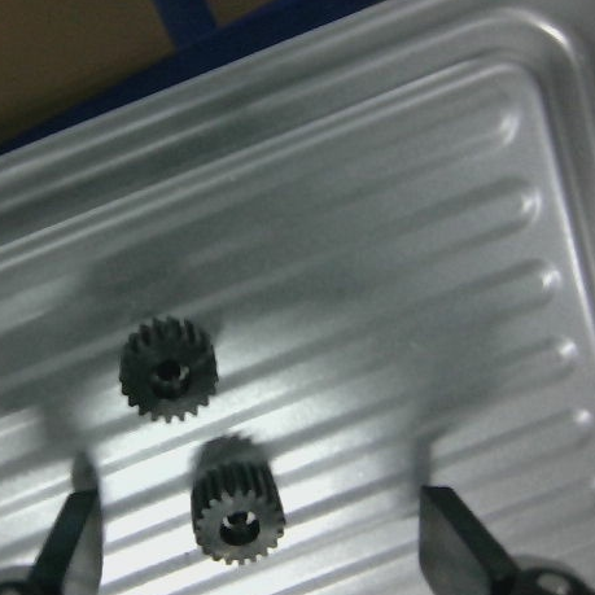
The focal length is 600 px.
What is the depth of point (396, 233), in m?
0.137
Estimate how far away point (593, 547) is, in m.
0.158
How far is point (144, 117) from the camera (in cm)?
12.6
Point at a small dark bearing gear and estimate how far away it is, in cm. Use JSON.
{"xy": [167, 361], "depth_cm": 13.2}
